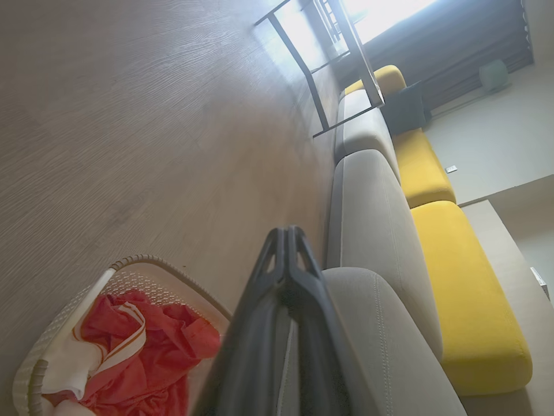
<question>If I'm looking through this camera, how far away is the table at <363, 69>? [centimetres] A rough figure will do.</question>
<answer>Maybe 137 centimetres.</answer>
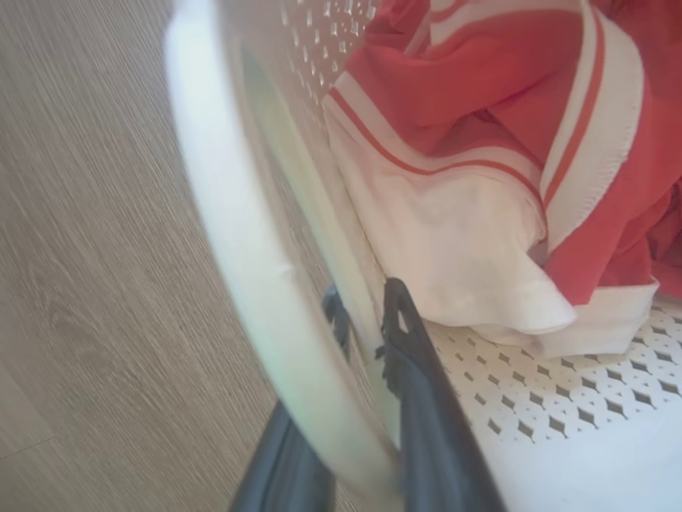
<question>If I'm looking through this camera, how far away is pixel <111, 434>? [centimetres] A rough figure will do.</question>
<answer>Maybe 31 centimetres.</answer>
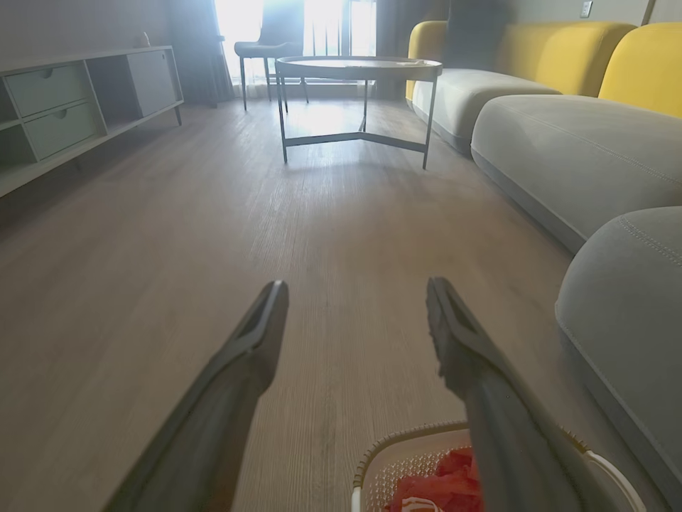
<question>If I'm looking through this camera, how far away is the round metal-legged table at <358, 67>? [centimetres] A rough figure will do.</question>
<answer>Maybe 133 centimetres.</answer>
